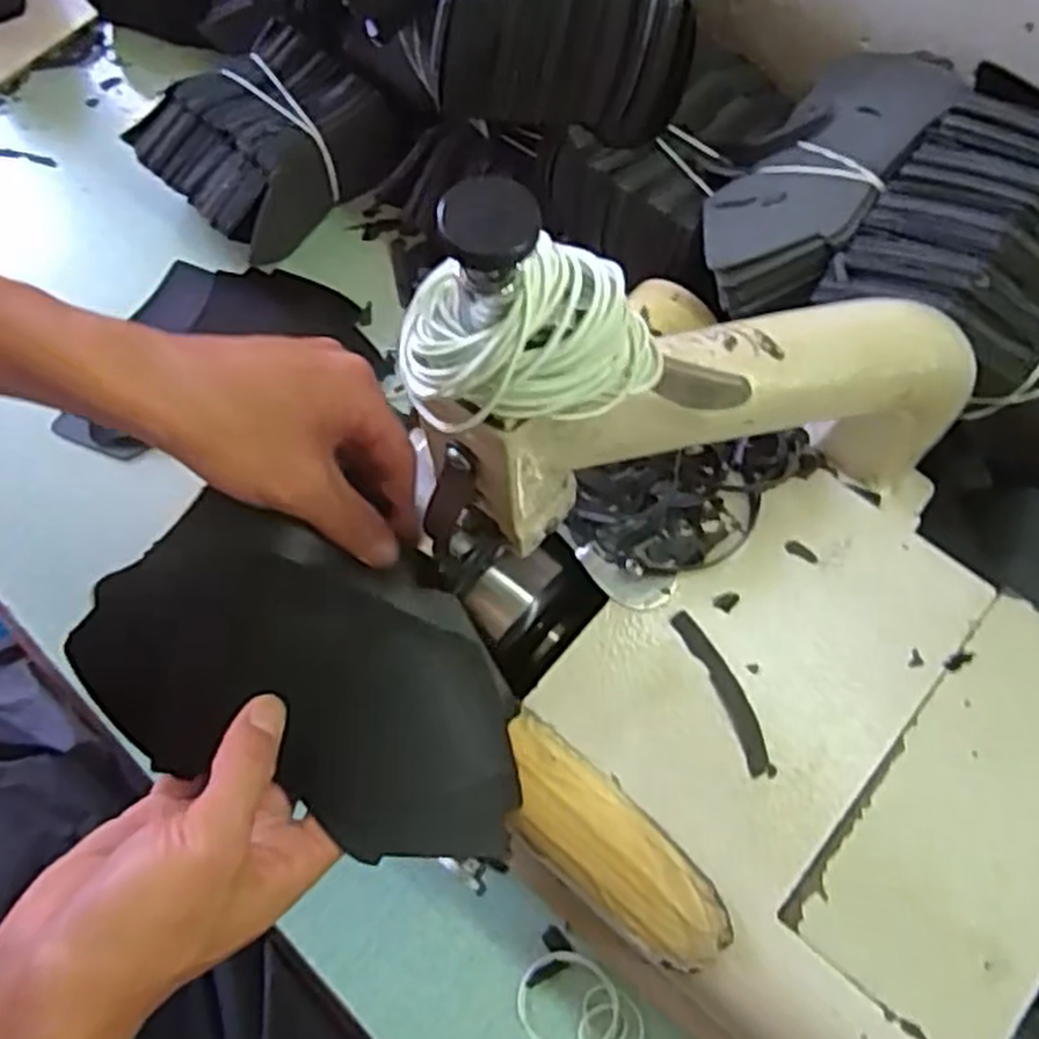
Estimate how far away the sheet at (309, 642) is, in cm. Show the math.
Edges: (94, 590), (517, 780)
Real size ≈ 19.2 cm
Size in pixels = √((517 - 94)² + (780 - 590)²) = 464 px
Focal length ≈ 850 px
Distance = focal length · real size / size in pixels = 850 · 19.2 / 464 = 35.2 cm
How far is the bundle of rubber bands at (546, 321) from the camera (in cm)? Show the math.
Edges: (397, 357), (663, 357)
Real size ≈ 7.3 cm
Size in pixels = 663 - 397 = 266 px
Distance = focal length · real size / size in pixels = 850 · 7.3 / 266 = 23.3 cm
